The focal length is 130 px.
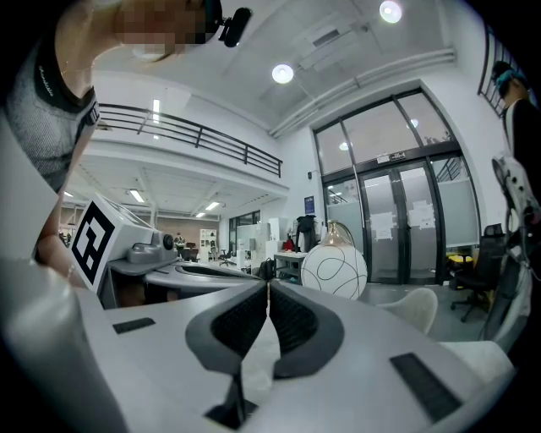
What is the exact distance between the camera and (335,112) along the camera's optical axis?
2656mm

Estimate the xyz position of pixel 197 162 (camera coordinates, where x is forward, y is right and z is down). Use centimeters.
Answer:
(210.4, -138.4, -107.8)

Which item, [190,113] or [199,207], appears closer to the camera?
[190,113]

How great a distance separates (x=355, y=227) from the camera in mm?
2547

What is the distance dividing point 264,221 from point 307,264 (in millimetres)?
4186

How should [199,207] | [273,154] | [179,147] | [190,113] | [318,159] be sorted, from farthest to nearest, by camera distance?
1. [199,207]
2. [273,154]
3. [318,159]
4. [190,113]
5. [179,147]

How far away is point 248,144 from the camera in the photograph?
3215 millimetres

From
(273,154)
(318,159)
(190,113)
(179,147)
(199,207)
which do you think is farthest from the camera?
(199,207)

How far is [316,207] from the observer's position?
2.971m

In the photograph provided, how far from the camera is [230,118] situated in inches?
116.03

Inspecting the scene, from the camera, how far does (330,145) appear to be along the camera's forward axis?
3103 mm

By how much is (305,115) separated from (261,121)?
141.1 cm

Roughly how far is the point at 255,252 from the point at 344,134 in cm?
427.4

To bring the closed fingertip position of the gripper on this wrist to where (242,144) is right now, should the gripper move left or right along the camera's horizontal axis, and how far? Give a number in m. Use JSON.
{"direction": "left", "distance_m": 0.731}

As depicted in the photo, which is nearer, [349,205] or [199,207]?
[349,205]

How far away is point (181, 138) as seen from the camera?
204.0 centimetres

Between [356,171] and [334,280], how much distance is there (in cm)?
323.6

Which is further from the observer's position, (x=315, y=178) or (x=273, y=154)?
(x=273, y=154)

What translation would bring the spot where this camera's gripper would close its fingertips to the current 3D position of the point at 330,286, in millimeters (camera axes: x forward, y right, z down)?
(75, 103, 55)

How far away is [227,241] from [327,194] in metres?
4.486

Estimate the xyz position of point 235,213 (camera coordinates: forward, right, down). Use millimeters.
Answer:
(5567, -1566, -270)

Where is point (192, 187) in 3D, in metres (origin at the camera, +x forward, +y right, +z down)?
(3.282, -2.253, -0.933)

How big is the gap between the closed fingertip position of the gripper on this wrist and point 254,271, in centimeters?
268.0

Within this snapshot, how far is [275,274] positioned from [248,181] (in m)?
2.115

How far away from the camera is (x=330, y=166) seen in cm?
309.0

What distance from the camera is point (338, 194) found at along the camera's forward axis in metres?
2.892

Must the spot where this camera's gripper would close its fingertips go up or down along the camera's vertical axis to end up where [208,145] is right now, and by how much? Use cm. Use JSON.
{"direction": "up", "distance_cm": 170.4}
